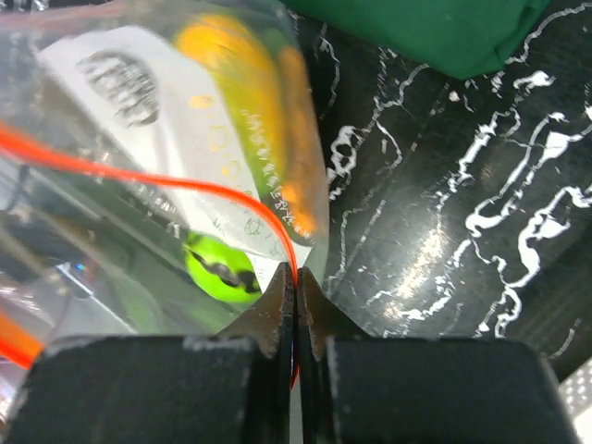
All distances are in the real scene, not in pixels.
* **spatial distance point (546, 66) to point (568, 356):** 223 millimeters
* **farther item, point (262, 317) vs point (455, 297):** point (455, 297)
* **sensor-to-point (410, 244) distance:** 319 millimeters
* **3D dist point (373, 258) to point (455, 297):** 78 millimeters
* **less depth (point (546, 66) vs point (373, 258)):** point (546, 66)
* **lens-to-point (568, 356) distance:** 286 millimeters
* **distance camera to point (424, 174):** 301 millimeters
